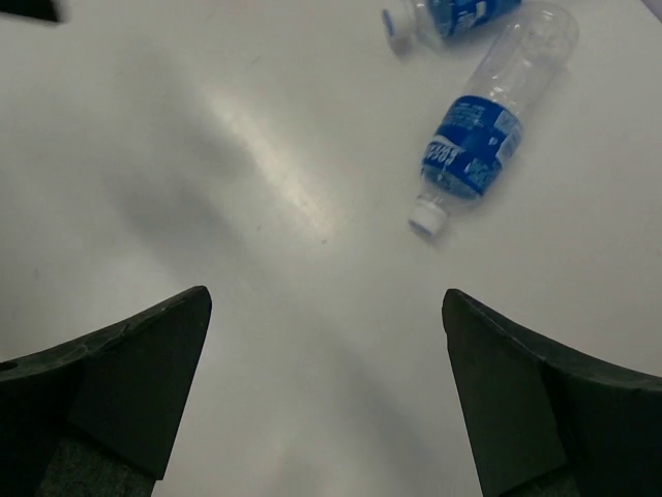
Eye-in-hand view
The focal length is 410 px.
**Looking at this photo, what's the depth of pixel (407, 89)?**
38.6 cm.

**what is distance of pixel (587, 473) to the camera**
6.6 cm.

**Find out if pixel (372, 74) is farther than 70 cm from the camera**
No.

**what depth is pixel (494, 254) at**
37.8 cm.

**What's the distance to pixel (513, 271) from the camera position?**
37.7 cm.

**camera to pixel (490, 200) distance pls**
38.0 cm.

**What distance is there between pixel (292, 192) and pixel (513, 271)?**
22.0 cm.

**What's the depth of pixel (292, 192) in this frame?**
38.6 cm.

